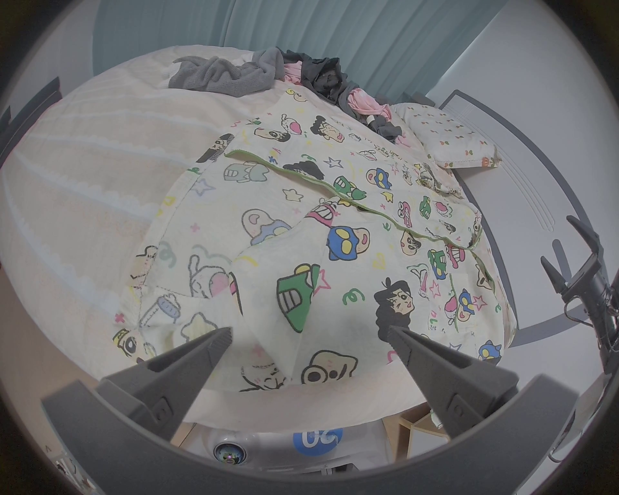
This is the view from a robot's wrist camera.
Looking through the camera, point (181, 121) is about 161 mm away.
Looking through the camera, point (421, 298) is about 169 mm away.
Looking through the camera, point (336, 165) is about 219 mm away.
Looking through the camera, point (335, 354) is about 113 mm away.
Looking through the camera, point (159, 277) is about 92 mm away.
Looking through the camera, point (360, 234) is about 173 mm away.
